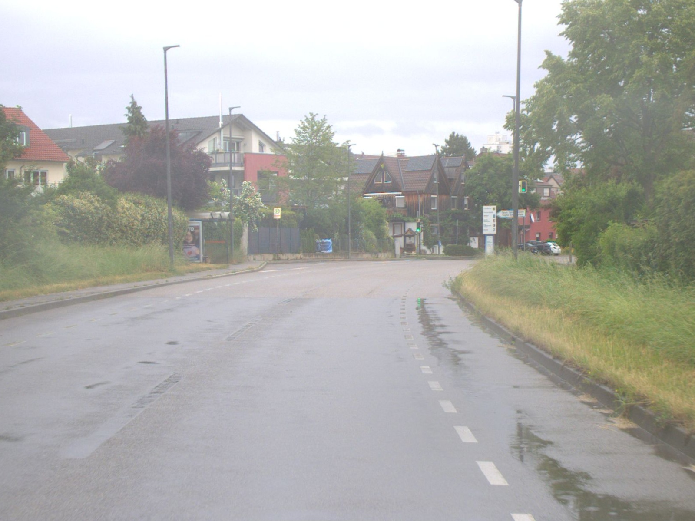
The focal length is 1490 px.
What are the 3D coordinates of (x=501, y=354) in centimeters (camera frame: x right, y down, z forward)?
(207, 126, 2001)

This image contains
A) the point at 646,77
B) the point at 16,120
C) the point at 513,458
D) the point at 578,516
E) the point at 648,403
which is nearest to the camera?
the point at 578,516

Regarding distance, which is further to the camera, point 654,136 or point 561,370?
point 654,136

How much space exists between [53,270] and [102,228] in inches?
684

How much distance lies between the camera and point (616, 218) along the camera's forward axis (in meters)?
54.2

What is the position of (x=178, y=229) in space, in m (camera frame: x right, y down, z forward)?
(-7.70, -1.41, 67.63)

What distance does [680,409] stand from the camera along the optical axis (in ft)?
37.7

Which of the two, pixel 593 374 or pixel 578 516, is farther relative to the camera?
pixel 593 374

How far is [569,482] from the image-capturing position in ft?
30.9

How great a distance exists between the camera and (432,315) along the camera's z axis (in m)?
29.8

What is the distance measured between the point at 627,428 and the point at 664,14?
41.2m

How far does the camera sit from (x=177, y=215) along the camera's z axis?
66.9 meters

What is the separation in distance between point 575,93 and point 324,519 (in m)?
45.4

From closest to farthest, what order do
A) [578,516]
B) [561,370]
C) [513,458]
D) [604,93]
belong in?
1. [578,516]
2. [513,458]
3. [561,370]
4. [604,93]

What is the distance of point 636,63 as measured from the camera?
51500 millimetres

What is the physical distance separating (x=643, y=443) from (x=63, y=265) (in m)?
31.9

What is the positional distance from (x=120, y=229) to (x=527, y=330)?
37983mm

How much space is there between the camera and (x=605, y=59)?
173ft

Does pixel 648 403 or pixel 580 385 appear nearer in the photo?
pixel 648 403

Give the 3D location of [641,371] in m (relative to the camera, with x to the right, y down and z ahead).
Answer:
(2.83, 1.06, 14.38)

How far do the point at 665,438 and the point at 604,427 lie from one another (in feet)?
3.37

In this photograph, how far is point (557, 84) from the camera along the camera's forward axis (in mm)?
53389

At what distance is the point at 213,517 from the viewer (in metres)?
8.17
